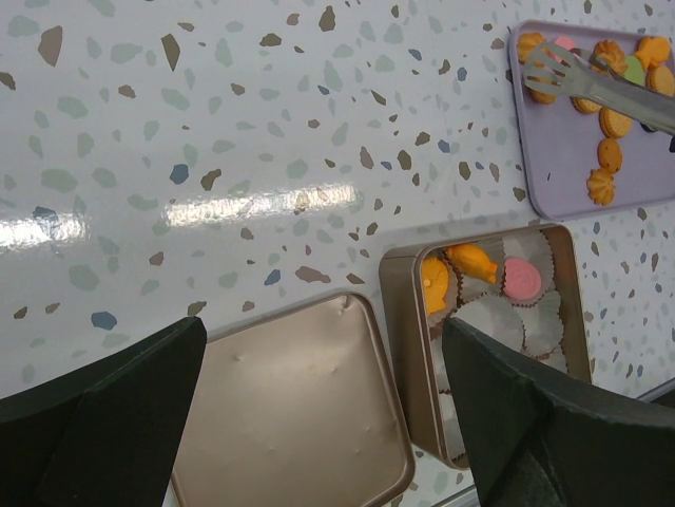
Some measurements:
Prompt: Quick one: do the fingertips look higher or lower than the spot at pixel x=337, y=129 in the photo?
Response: lower

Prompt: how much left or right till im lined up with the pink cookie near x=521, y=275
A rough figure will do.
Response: 7 inches right

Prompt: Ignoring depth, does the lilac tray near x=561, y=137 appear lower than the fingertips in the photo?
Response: nope

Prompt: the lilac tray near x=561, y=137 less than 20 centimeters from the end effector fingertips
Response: nope

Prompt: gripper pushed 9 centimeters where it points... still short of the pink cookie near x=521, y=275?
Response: yep

